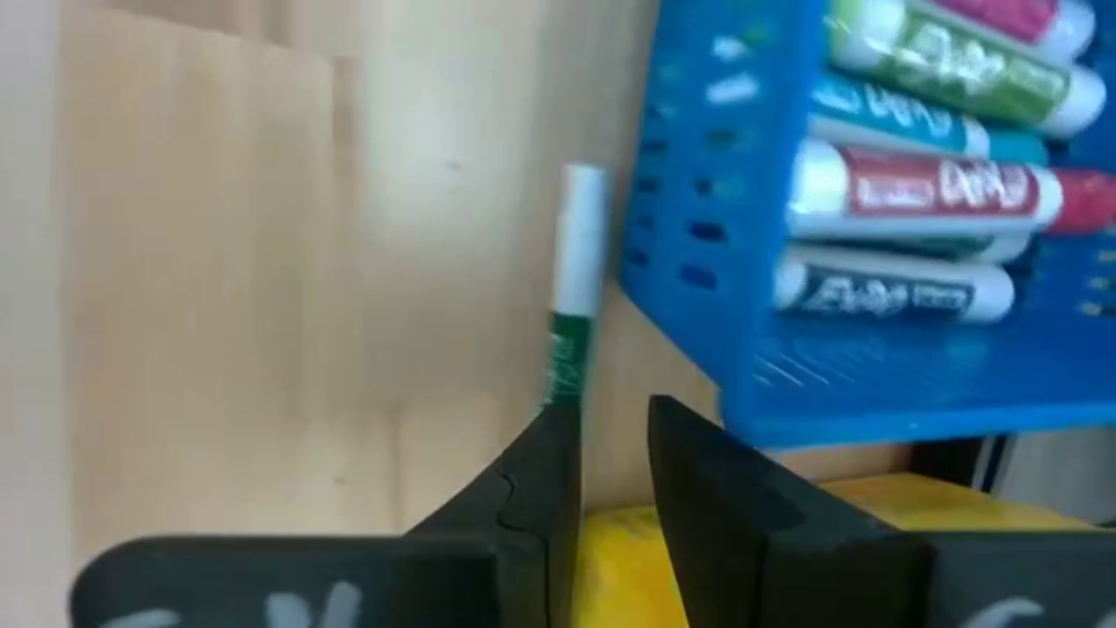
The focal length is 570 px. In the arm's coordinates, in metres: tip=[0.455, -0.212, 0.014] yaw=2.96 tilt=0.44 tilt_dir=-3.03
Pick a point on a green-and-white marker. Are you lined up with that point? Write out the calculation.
Green-and-white marker: at (569, 286)
Where the gripper would land: (578, 386)
Offset right in the image ≈ -0.002 m
Offset up in the image ≈ 0.022 m
Image right, in the arm's axes = (cos(yaw), sin(yaw)) = (cos(2.96), sin(2.96)) = (-0.984, 0.181)
Image up, in the arm's axes = (-sin(yaw), cos(yaw)) = (-0.181, -0.984)
Move = offset right × image right + offset up × image up = -0.002 × (-0.984, 0.181) + 0.022 × (-0.181, -0.984) = (-0.002, -0.022) m
New position = tip + move = (0.455, -0.212) + (-0.002, -0.022) = (0.453, -0.234) m
Distance to move = √((-0.002)² + (-0.022)²) = 0.022 m
Lined up (within 0.02 m)? 0.022 ≥ 0.02, so no
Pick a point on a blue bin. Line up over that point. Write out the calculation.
Blue bin: at (872, 262)
Where the gripper would land: (578, 386)
Offset right in the image ≈ 0.071 m
Offset up in the image ≈ 0.025 m
Image right, in the arm's axes = (cos(yaw), sin(yaw)) = (cos(2.96), sin(2.96)) = (-0.984, 0.181)
Image up, in the arm's axes = (-sin(yaw), cos(yaw)) = (-0.181, -0.984)
Move = offset right × image right + offset up × image up = 0.071 × (-0.984, 0.181) + 0.025 × (-0.181, -0.984) = (-0.074, -0.012) m
New position = tip + move = (0.455, -0.212) + (-0.074, -0.012) = (0.381, -0.224) m
Distance to move = √((-0.074)² + (-0.012)²) = 0.075 m
Lined up before moving (within 0.02 m)? 0.075 ≥ 0.02, so no
